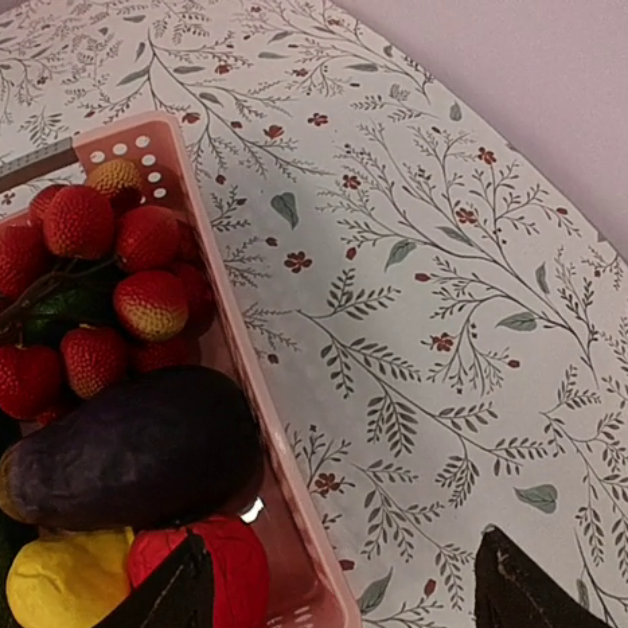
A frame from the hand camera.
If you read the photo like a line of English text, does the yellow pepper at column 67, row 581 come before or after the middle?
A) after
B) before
B)
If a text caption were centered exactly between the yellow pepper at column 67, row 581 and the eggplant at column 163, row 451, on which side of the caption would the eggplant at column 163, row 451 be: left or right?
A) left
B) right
B)
